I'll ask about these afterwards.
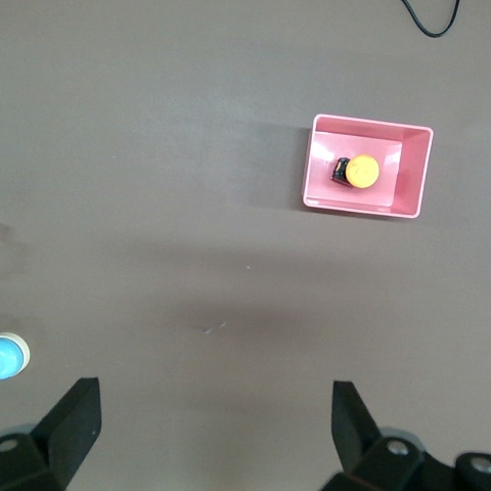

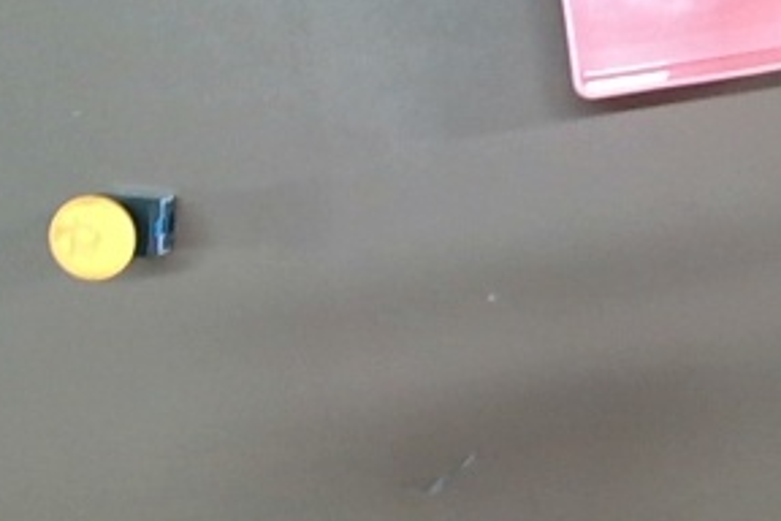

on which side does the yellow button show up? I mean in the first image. right
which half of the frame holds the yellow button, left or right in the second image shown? left
